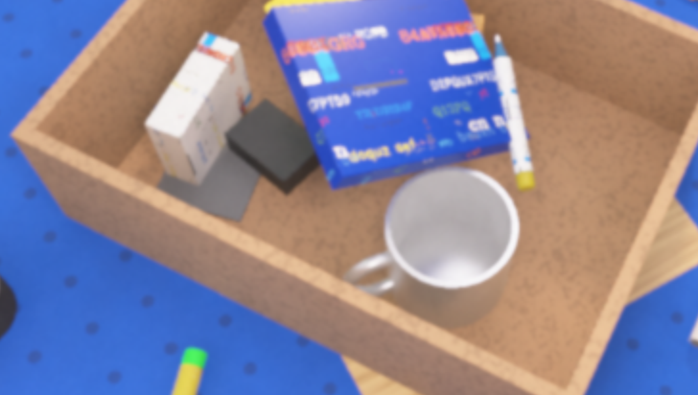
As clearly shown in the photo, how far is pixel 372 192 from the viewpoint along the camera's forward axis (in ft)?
2.567

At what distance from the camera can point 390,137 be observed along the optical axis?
657 millimetres

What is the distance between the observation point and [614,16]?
2.357 ft

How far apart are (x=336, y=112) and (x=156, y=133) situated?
154 mm

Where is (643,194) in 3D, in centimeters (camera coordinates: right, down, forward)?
(23.2, -0.2, 76.9)

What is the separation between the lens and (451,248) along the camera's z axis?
0.753 meters

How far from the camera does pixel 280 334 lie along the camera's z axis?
0.738m

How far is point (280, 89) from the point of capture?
830 millimetres

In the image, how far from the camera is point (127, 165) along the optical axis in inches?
31.67

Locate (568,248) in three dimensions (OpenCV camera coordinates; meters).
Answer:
(0.167, 0.039, 0.752)

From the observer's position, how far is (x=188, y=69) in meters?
0.749
